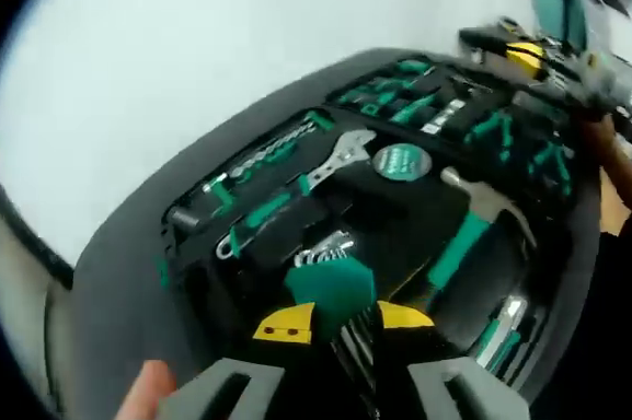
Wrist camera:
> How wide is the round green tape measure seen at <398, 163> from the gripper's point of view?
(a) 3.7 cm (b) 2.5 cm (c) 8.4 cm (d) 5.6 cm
(d)
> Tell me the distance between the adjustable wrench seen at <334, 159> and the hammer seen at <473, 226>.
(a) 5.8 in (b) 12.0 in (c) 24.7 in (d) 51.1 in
(a)
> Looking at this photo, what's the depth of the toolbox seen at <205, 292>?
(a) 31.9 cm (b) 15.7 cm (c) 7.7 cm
(b)
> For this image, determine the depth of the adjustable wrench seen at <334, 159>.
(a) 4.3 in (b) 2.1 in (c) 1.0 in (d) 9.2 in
(d)
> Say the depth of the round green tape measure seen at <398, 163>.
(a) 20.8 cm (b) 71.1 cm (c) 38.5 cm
(a)
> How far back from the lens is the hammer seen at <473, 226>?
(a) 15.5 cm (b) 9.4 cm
(a)
